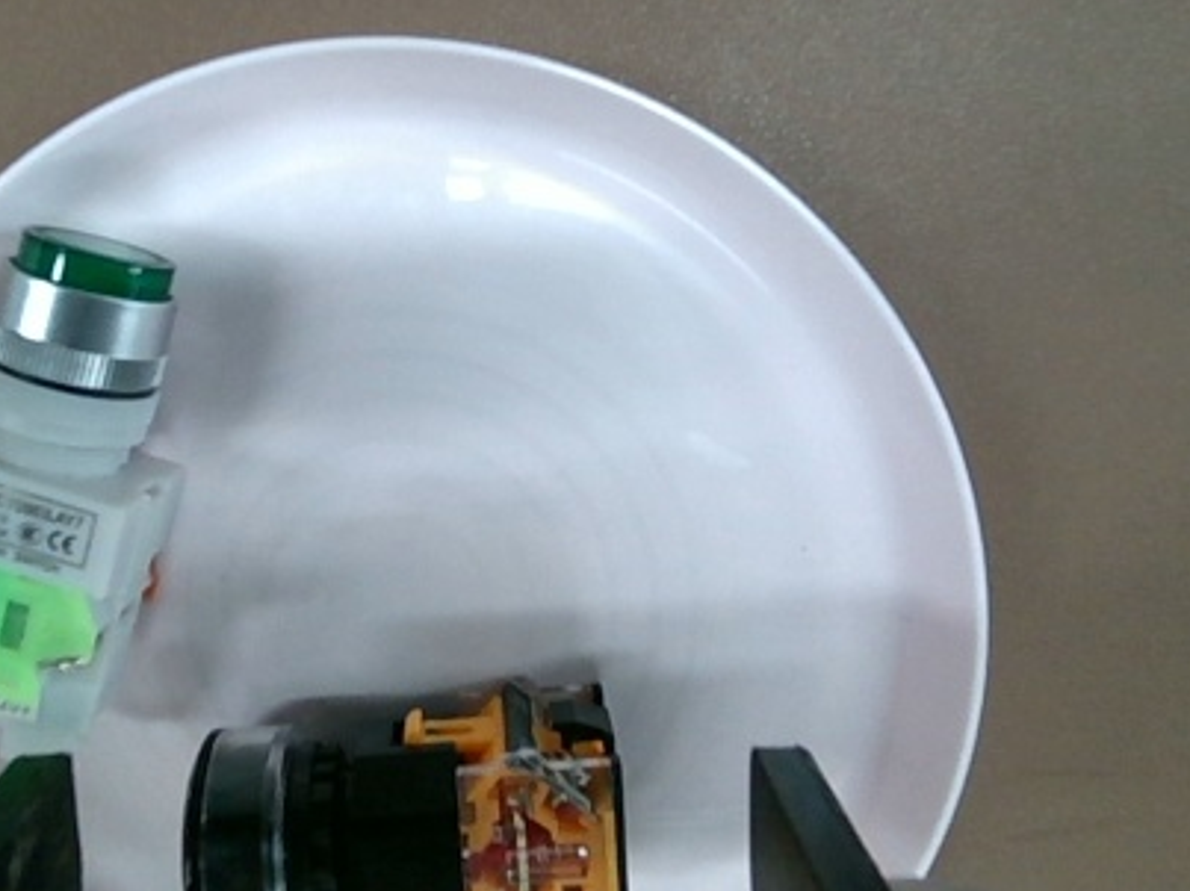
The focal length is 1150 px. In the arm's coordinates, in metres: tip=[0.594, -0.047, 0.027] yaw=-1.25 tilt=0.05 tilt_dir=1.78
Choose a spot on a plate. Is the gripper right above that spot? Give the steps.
Plate: pixel (721, 411)
Where the gripper would land: (426, 710)
Offset right in the picture: about 0.048 m
Offset up in the picture: about 0.047 m
Picture right, in the arm's axes = (cos(yaw), sin(yaw)) = (cos(-1.25), sin(-1.25)) = (0.315, -0.949)
Picture up, in the arm's axes = (-sin(yaw), cos(yaw)) = (0.949, 0.315)
Move = offset right * picture right + offset up * picture up = 0.048 * (0.315, -0.949) + 0.047 * (0.949, 0.315) = (0.060, -0.031) m
Goal = tip + move = (0.594, -0.047) + (0.060, -0.031) = (0.654, -0.078) m
Distance to move = sqrt(0.060^2 + (-0.031)^2) = 0.068 m
Lined up (within 0.02 m)? 0.068 >= 0.02, so no
